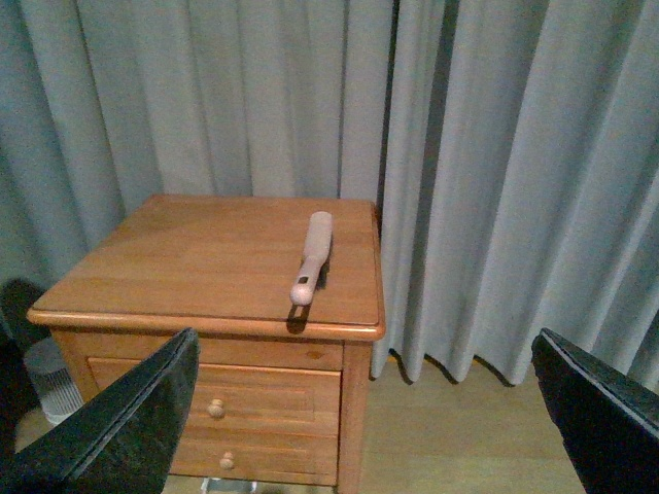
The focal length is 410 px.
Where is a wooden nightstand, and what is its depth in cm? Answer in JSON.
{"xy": [209, 265], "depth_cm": 63.0}
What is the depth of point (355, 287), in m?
0.59
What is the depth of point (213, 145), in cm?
84.0
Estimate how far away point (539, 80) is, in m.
0.68
